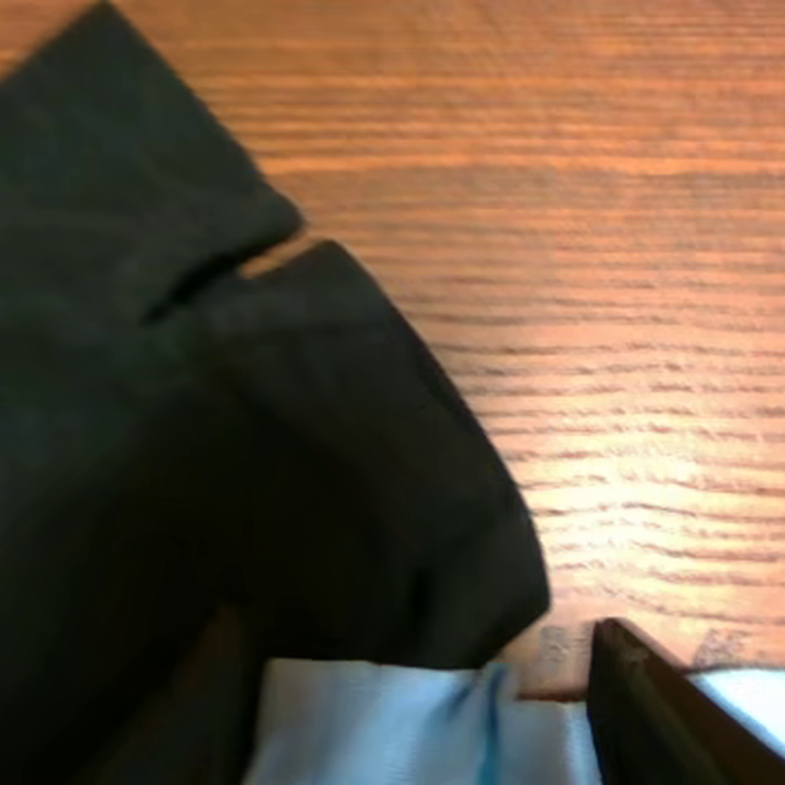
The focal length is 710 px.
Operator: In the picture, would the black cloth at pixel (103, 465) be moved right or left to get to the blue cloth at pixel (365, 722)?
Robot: right
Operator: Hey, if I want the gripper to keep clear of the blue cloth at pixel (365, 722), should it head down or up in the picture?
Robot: up
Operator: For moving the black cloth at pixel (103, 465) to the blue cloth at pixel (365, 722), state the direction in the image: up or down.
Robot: down
